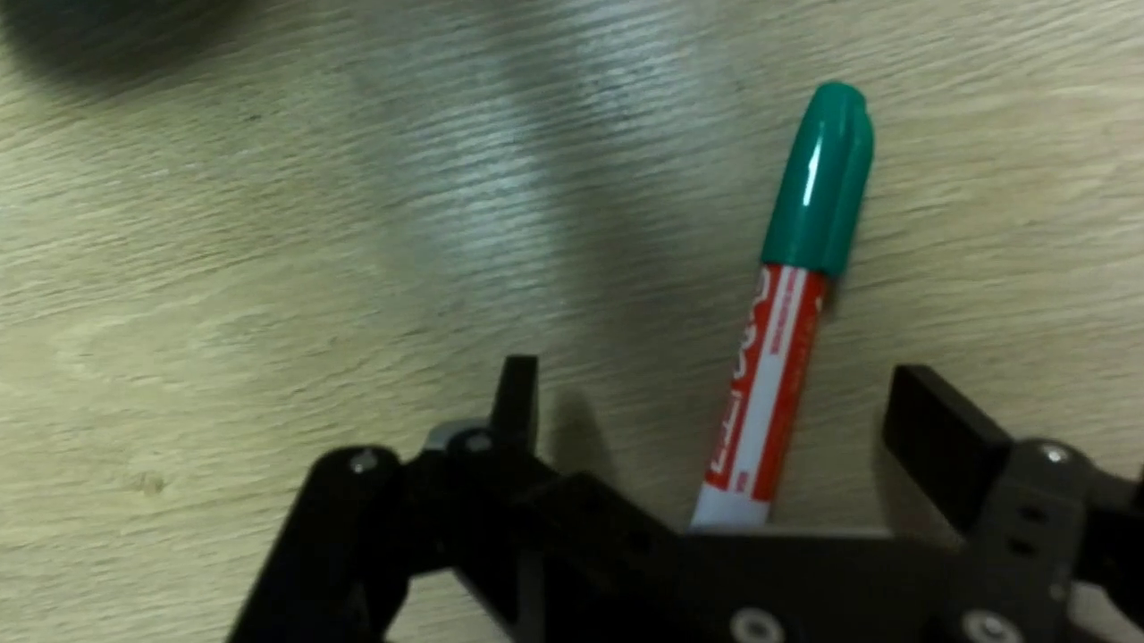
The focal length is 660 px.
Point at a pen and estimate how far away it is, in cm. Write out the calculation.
Location: (832, 150)
Edges: (753, 301), (818, 318)
Size in the image = sqrt((818 - 753)**2 + (318 - 301)**2) = 67 px
Real size ~ 1.7 cm
Distance from the camera = focal length * real size / size in the image = 660 * 1.7 / 67 = 16.7 cm
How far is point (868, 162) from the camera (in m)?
0.171
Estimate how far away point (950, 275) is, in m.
0.177
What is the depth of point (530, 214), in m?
0.189
